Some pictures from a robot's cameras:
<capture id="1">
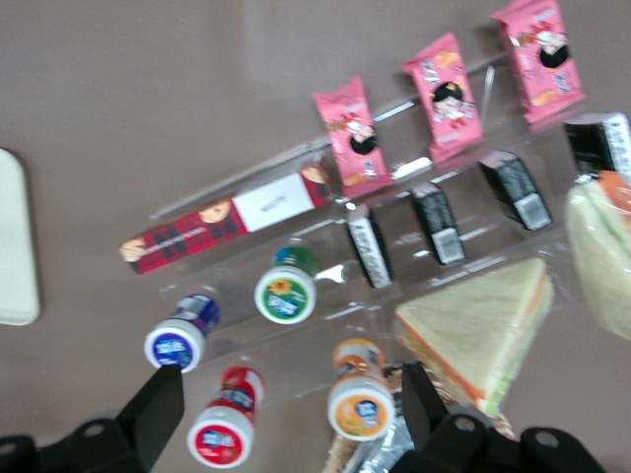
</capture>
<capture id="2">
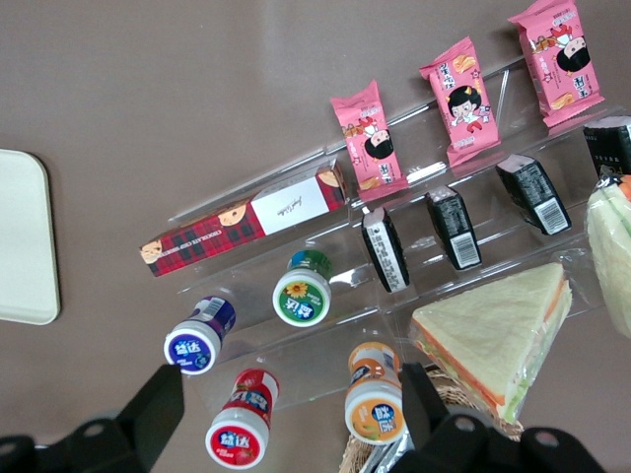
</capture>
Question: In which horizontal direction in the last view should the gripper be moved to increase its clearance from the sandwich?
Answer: left

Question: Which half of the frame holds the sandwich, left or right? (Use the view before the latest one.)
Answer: right

